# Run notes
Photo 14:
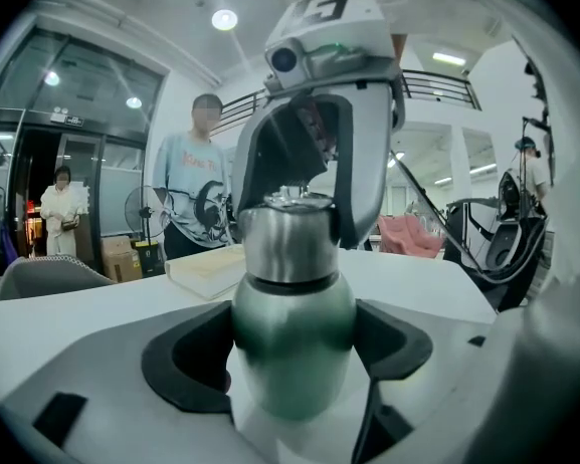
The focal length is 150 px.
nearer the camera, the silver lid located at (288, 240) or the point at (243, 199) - the silver lid located at (288, 240)
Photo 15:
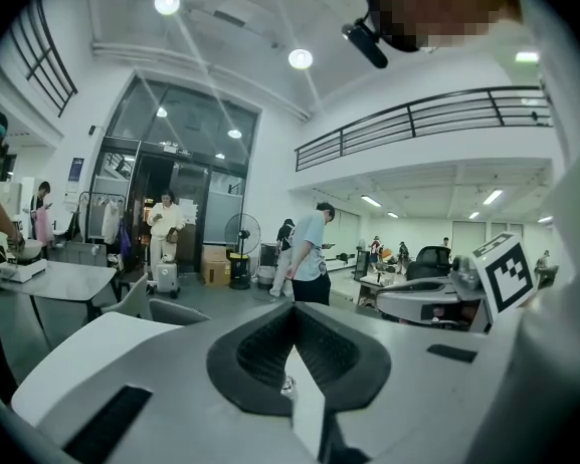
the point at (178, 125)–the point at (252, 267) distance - 363.6 centimetres
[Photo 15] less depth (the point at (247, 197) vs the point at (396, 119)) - the point at (396, 119)
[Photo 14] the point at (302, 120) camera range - 9.2 centimetres
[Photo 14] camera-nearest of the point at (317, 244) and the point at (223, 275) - the point at (317, 244)
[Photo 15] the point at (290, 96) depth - 317.3 centimetres
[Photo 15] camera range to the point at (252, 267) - 330.0 centimetres
